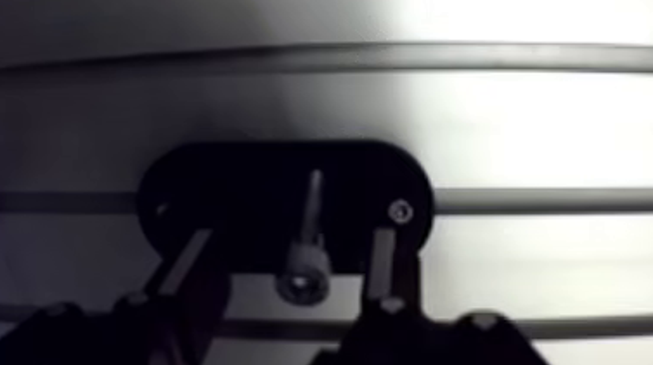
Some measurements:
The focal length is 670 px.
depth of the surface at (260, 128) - 227 millimetres
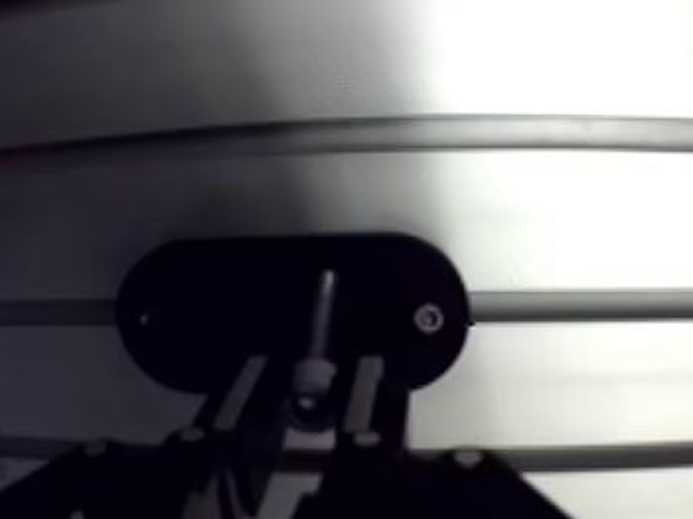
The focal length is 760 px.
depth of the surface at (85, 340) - 236 millimetres
